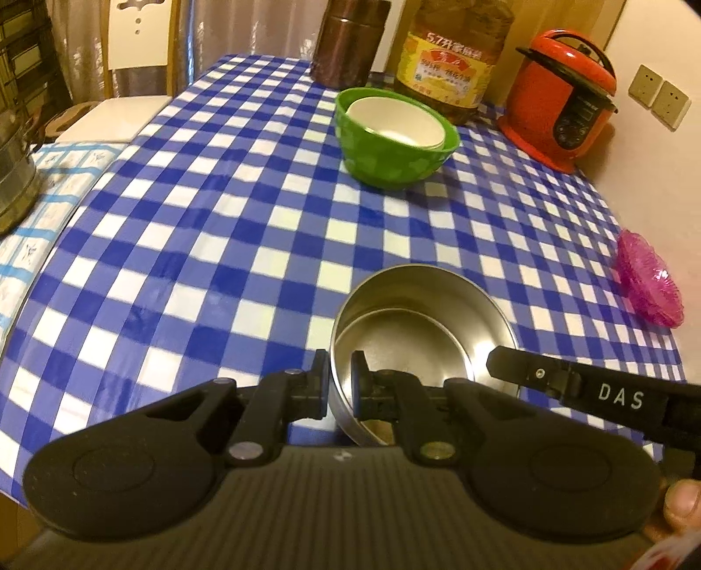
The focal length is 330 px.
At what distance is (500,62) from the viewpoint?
58.1 cm

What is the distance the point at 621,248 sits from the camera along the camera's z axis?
35.7cm

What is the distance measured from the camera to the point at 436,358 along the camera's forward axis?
0.207 metres

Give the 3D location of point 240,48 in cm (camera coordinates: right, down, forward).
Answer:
(-49.6, -110.9, 124.9)

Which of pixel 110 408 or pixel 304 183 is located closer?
pixel 110 408

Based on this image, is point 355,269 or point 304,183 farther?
point 304,183

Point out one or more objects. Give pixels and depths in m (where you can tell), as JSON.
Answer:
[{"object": "oil bottle", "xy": [451, 57], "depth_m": 0.434}, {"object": "pink glass dish", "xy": [650, 280]}, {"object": "green bowl", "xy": [394, 148], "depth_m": 0.305}, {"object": "red rice cooker", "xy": [560, 101], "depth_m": 0.441}, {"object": "white bowl", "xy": [394, 120], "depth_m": 0.392}, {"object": "brown canister", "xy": [348, 42], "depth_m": 0.471}]

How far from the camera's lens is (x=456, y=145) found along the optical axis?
0.330 metres

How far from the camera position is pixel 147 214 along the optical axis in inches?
10.71

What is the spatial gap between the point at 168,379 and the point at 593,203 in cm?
76.3

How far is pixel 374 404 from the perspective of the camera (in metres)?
0.102

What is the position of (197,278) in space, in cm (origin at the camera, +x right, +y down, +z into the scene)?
(-11.7, 0.0, 24.6)

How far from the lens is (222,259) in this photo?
10.32 inches

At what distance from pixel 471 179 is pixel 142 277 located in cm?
42.9

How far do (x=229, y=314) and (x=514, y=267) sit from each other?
0.302m

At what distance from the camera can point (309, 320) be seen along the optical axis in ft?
0.811

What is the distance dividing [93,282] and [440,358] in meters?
0.278

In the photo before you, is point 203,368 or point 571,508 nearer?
point 571,508
